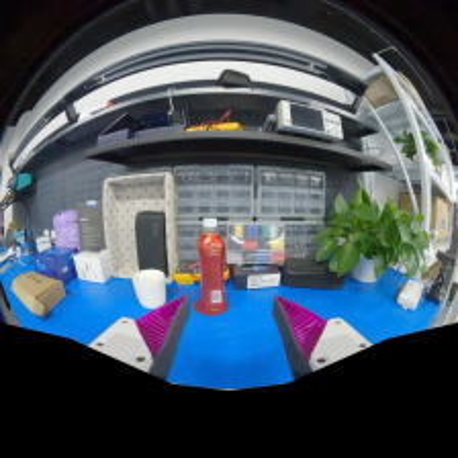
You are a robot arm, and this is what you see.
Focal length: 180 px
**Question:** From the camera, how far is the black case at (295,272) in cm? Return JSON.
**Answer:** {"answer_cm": 49.8}

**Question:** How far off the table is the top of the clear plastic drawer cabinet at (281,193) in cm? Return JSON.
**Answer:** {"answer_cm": 36.8}

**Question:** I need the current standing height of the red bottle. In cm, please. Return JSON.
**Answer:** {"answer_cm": 21.6}

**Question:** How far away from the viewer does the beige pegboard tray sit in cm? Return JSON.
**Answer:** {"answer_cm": 56.7}

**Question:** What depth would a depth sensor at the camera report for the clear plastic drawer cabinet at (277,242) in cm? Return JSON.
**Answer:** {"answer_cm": 58.1}

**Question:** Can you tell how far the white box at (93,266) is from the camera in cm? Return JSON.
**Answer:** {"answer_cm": 46.6}

